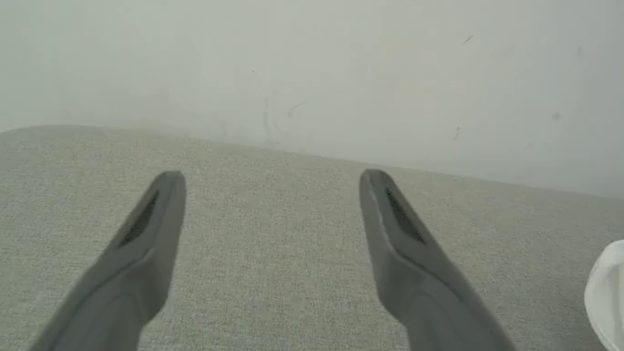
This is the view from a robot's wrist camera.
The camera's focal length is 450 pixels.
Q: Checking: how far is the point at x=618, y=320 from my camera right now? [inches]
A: 9.6 inches.
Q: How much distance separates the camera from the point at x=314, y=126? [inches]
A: 24.3 inches.
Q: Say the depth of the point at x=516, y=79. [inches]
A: 23.0 inches.
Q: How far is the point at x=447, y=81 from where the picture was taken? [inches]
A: 23.0 inches.
